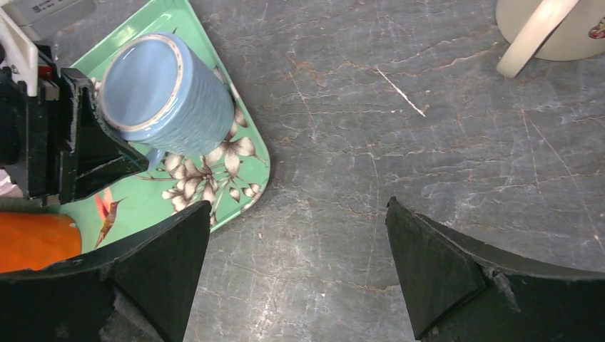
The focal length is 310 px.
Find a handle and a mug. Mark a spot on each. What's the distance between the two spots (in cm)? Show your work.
Handle: pixel (528, 39), depth ≈ 18.4 cm
Mug: pixel (165, 96), depth ≈ 25.0 cm
Difference in the image plane ≈ 24.8 cm
Depth difference = 25.0 - 18.4 = 6.6 cm
Total distance = sqrt(difference in the image plane^2 + depth difference^2) = sqrt(24.8^2 + 6.6^2) = 25.7 cm
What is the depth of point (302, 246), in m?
0.281
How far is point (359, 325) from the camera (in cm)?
25.3
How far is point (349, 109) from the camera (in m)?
0.295
